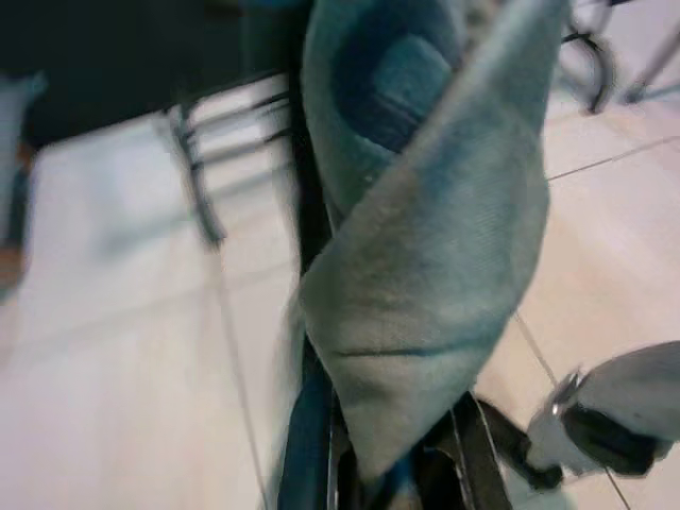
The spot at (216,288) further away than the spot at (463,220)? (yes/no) yes
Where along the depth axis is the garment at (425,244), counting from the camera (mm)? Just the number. 60
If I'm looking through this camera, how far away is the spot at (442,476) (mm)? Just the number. 65
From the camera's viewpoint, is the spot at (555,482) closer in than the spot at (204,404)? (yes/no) yes
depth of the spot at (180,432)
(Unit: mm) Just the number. 804
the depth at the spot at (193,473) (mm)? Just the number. 773
